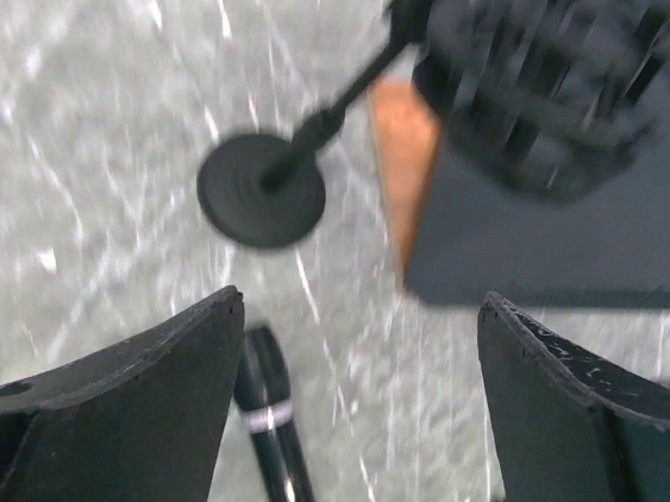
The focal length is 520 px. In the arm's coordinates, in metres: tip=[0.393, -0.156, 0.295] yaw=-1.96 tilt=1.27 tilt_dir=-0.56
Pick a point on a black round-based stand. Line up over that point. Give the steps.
Black round-based stand: pixel (265, 217)
Going straight down, the gripper lands at: (196, 370)
Offset right in the picture ≈ 0.036 m
Offset up in the picture ≈ 0.124 m
Picture right, in the arm's axes = (cos(yaw), sin(yaw)) = (cos(-1.96), sin(-1.96)) = (-0.379, -0.925)
Picture up, in the arm's axes = (-sin(yaw), cos(yaw)) = (0.925, -0.379)
Move = offset right × picture right + offset up × picture up = 0.036 × (-0.379, -0.925) + 0.124 × (0.925, -0.379) = (0.101, -0.080) m
Target = tip + move = (0.393, -0.156) + (0.101, -0.080) = (0.494, -0.236) m
Length of the move = √(0.101² + (-0.080)²) = 0.129 m
Lined up before moving (within 0.02 m)? 0.129 ≥ 0.02, so no
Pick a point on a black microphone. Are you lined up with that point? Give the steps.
Black microphone: pixel (262, 393)
Going straight down, the gripper lands at: (196, 370)
Offset right in the picture ≈ 0.040 m
Offset up in the picture ≈ -0.016 m
Picture right, in the arm's axes = (cos(yaw), sin(yaw)) = (cos(-1.96), sin(-1.96)) = (-0.379, -0.925)
Picture up, in the arm's axes = (-sin(yaw), cos(yaw)) = (0.925, -0.379)
Move = offset right × picture right + offset up × picture up = 0.040 × (-0.379, -0.925) + (-0.016) × (0.925, -0.379) = (-0.030, -0.031) m
Target = tip + move = (0.393, -0.156) + (-0.030, -0.031) = (0.363, -0.187) m
Length of the move = √((-0.030)² + (-0.031)²) = 0.043 m
Lined up (within 0.02 m)? 0.043 ≥ 0.02, so no
